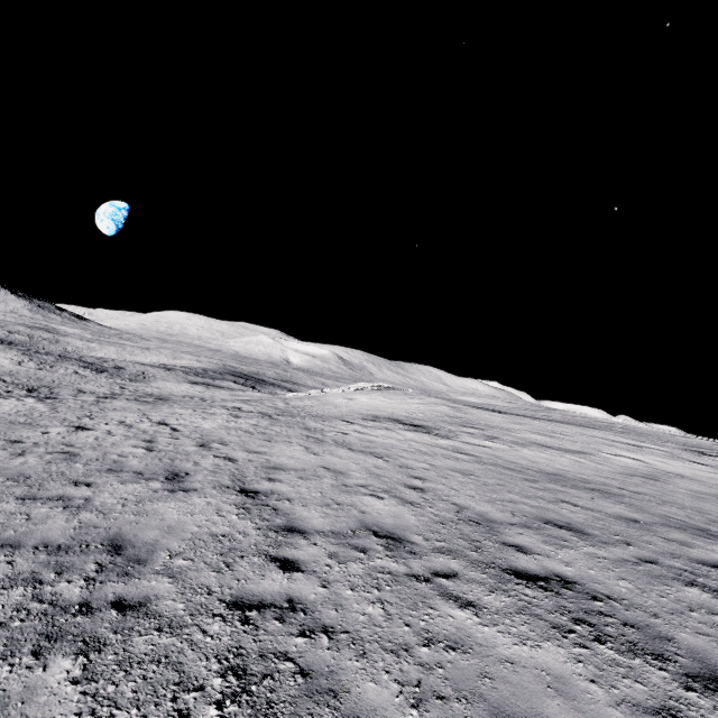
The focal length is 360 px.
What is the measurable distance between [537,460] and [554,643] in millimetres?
12296

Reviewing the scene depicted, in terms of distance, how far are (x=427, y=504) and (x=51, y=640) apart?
6688 mm

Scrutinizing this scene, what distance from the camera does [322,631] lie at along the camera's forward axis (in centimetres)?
398

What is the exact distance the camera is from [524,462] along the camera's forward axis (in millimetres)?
14352

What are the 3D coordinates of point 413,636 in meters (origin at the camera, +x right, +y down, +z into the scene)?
(0.61, 3.10, 4.00)

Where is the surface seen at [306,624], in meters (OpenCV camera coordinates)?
(-0.59, 3.01, 4.07)

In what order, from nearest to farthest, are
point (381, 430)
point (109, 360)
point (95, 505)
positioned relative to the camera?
point (95, 505) < point (381, 430) < point (109, 360)

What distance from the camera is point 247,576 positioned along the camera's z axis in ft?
16.2

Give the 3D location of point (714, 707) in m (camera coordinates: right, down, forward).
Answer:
(3.39, 3.32, 3.42)

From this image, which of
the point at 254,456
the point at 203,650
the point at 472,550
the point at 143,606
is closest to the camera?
the point at 203,650

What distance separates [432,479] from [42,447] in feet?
40.5

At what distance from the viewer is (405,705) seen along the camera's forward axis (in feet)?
10.3

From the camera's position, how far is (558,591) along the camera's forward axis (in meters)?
5.16

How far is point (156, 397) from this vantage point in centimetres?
3102

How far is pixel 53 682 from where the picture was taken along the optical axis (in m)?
3.10

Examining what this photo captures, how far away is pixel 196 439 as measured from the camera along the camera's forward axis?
13.9 meters

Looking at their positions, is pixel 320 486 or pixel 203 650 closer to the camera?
pixel 203 650

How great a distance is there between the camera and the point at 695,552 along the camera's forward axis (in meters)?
7.21

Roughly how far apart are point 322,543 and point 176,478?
4853 mm

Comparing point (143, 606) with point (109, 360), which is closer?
point (143, 606)

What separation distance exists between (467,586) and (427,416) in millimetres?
18539

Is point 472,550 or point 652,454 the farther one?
point 652,454

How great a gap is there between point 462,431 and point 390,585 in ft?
52.2
